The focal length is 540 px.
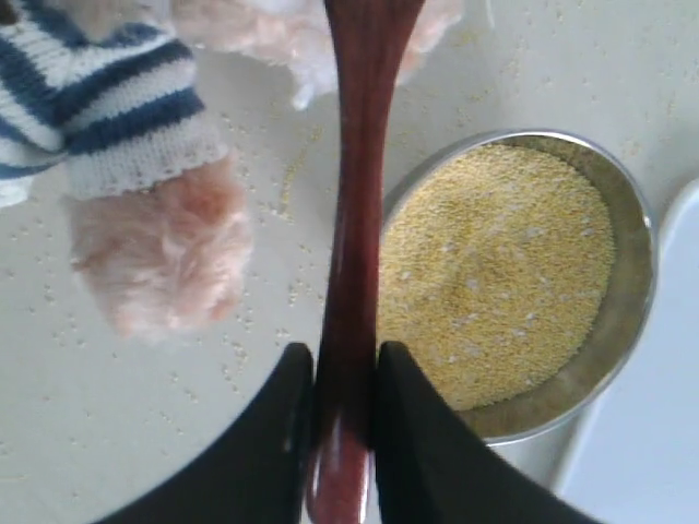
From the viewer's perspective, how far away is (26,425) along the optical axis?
255 millimetres

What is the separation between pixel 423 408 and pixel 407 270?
0.153m

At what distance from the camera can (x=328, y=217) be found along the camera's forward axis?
269mm

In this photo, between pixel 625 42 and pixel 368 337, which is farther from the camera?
pixel 625 42

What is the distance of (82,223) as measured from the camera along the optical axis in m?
0.146

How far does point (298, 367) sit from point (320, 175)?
171 mm

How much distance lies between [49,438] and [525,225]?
247 millimetres

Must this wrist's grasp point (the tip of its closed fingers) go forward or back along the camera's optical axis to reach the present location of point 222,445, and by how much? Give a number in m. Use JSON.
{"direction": "back", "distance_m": 0.043}

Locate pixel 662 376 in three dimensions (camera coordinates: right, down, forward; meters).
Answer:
(0.197, 0.085, 0.340)

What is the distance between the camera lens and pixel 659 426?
0.349 m

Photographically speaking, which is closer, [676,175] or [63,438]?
[63,438]

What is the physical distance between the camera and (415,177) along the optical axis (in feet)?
0.696

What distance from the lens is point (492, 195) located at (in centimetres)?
24.5

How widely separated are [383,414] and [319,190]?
17.8 cm

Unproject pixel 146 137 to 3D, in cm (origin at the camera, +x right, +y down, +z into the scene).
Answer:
(-5.5, -2.8, 14.9)

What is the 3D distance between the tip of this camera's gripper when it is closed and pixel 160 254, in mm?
60

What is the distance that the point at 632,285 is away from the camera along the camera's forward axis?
0.249m

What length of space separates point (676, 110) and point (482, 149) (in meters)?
0.147

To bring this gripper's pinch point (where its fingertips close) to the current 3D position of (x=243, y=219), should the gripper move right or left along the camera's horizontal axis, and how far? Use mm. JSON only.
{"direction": "left", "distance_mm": 30}

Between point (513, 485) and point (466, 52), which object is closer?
point (513, 485)

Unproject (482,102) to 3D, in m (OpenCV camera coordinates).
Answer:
(0.069, -0.070, 0.274)

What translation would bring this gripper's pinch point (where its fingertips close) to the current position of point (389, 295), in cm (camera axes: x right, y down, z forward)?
(1.9, -0.8, 11.5)

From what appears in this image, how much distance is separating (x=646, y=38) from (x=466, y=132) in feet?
0.366

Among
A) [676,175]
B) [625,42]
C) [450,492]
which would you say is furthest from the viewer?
[676,175]

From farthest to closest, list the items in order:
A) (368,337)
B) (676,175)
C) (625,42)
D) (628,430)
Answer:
(628,430), (676,175), (625,42), (368,337)

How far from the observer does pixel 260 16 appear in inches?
5.66

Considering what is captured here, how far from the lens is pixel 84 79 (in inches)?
5.41
